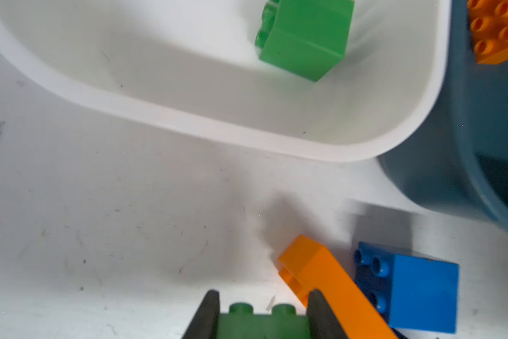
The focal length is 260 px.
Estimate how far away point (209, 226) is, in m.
0.138
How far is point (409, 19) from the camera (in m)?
0.117
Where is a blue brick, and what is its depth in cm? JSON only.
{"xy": [411, 291], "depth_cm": 12.4}
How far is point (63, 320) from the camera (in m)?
0.119
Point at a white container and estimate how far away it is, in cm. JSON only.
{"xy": [124, 18], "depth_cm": 13.7}
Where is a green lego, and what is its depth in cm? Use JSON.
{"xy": [307, 13], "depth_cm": 12.5}
